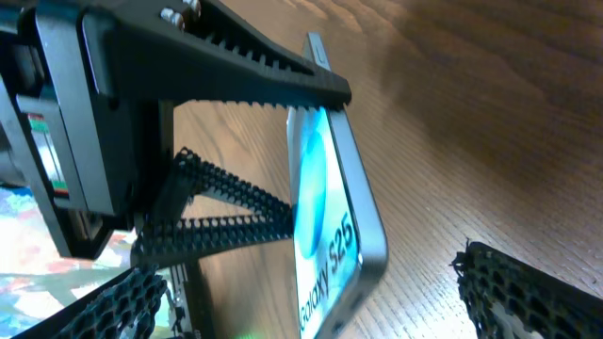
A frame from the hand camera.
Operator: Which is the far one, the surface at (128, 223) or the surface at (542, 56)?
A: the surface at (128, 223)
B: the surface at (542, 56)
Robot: B
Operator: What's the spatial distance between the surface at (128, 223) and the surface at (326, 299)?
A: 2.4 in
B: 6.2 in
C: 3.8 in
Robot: C
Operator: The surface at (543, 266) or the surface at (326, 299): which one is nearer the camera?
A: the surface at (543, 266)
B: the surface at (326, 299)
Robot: B
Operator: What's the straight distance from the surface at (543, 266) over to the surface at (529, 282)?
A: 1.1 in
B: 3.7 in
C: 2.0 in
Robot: B
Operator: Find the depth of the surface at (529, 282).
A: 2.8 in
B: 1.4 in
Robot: A
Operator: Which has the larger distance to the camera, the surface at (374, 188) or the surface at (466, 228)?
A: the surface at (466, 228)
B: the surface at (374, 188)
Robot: B
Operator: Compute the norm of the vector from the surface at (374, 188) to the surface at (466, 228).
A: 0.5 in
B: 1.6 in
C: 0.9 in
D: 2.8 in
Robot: D
